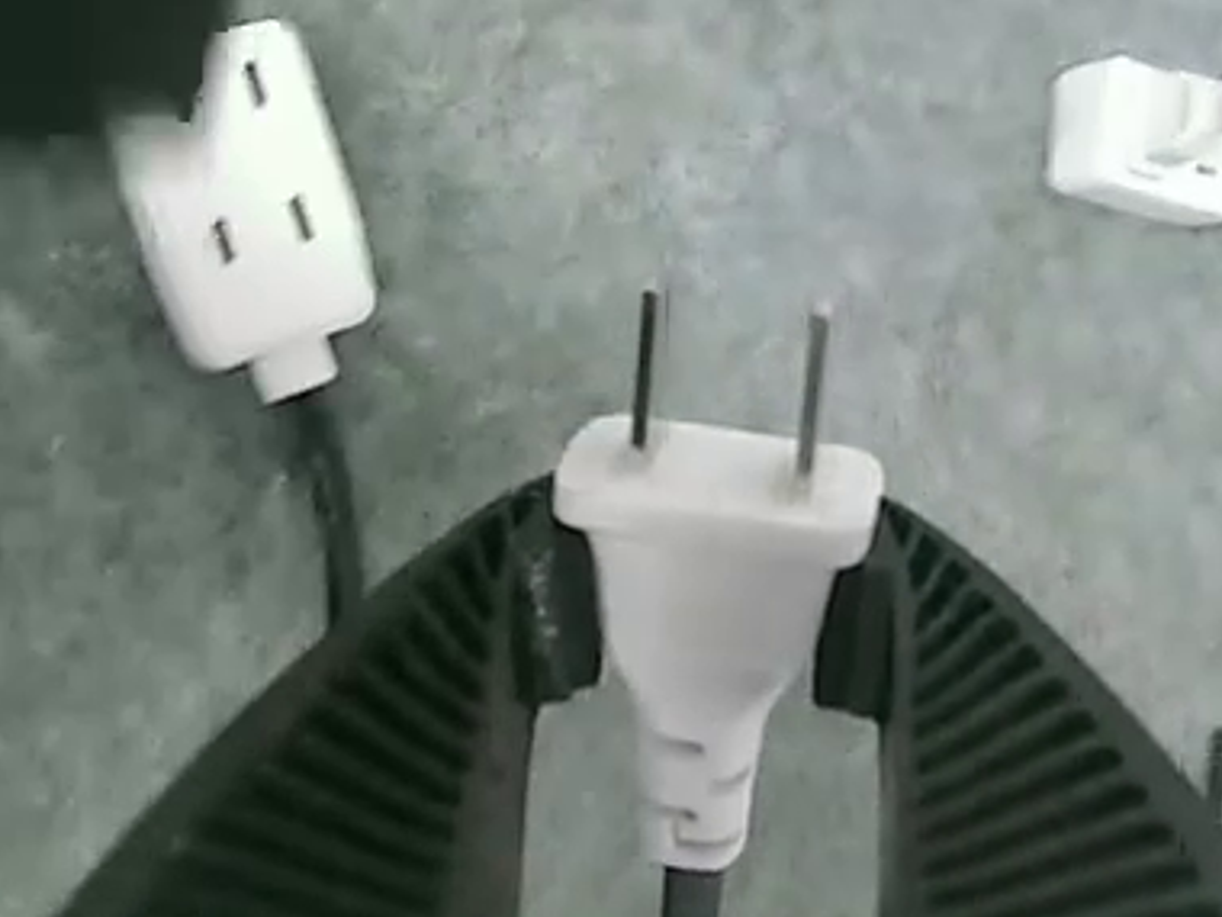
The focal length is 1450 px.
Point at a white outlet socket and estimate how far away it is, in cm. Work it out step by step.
Location: (239, 201)
Edge pixels: (142, 252), (349, 183)
Apparent span = √((349 − 142)² + (252 − 183)²) = 218 px
Real span ≈ 3.2 cm
Depth = focal length × real span / apparent span = 1450 × 3.2 / 218 = 21.3 cm
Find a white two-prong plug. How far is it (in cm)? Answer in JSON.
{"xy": [709, 526], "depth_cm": 11.4}
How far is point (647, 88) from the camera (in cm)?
28.4
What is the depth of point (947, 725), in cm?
10.0
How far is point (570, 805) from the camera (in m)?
0.262
